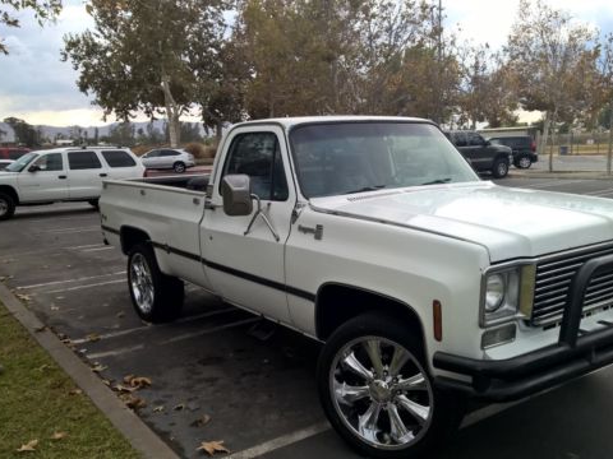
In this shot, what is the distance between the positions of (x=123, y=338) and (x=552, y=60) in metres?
31.3

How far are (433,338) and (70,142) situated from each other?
61.0m

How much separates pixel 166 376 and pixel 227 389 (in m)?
0.61

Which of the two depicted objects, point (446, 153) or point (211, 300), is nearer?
point (446, 153)

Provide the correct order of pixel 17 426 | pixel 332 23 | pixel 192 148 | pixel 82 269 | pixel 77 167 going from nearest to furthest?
pixel 17 426 < pixel 82 269 < pixel 77 167 < pixel 332 23 < pixel 192 148

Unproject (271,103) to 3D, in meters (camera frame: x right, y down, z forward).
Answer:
(-1.60, -5.73, 27.92)

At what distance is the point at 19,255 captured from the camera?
1085cm

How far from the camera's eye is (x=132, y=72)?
44.8m

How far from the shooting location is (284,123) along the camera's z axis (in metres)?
4.42

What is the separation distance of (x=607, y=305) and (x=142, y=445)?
2.81 metres

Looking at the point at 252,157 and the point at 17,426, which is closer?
the point at 17,426

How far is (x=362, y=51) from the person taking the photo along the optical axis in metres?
24.0

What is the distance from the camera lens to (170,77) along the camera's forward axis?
144 ft

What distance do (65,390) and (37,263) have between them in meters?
6.17

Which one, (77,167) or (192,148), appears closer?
(77,167)

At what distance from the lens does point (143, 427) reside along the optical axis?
12.8 ft

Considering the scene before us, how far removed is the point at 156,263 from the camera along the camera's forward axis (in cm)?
598

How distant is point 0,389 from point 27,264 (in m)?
5.90

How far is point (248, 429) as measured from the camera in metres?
3.96

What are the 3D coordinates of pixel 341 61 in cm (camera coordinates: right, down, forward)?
(142, -680, 2478)

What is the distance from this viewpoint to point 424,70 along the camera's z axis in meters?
28.0

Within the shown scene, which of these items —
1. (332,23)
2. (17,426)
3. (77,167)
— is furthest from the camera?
(332,23)

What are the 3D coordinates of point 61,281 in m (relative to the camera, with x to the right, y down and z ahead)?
(-3.40, 0.72, 8.58)
